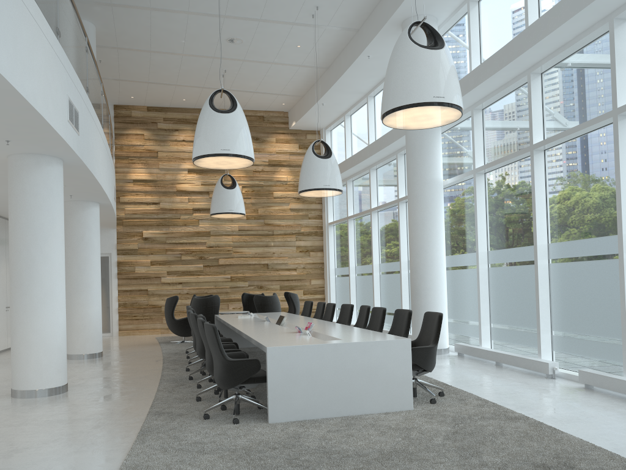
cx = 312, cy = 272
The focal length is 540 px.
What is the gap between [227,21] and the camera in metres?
11.0

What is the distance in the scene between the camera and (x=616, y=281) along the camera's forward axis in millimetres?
6377

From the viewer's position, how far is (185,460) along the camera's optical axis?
414cm

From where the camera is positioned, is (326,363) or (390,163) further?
(390,163)

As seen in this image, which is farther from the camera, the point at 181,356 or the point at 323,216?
the point at 323,216

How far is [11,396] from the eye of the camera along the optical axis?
6.98m

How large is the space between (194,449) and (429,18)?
8.69 m

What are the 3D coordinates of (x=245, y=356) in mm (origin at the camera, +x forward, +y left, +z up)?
(5859, 730, -905)

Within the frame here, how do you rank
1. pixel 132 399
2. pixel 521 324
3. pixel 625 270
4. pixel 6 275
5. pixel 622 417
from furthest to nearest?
1. pixel 6 275
2. pixel 521 324
3. pixel 132 399
4. pixel 625 270
5. pixel 622 417

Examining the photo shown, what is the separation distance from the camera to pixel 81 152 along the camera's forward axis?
23.9 feet

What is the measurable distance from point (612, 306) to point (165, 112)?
530 inches

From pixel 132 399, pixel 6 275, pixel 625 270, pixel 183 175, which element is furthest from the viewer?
pixel 183 175

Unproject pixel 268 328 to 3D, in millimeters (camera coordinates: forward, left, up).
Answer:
(7376, 611, -766)

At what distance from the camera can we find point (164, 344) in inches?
505

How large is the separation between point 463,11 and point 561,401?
23.3 feet

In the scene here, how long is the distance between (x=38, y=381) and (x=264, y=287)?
9.94 meters

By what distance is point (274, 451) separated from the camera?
429 cm

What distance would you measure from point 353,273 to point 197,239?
4.76 m

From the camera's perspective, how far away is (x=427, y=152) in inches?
385

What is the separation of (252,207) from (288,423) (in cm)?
1201

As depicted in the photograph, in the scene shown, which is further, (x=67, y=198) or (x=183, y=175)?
(x=183, y=175)

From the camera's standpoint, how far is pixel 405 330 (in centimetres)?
675

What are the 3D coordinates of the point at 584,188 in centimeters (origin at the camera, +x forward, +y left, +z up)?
(687, -344, 106)
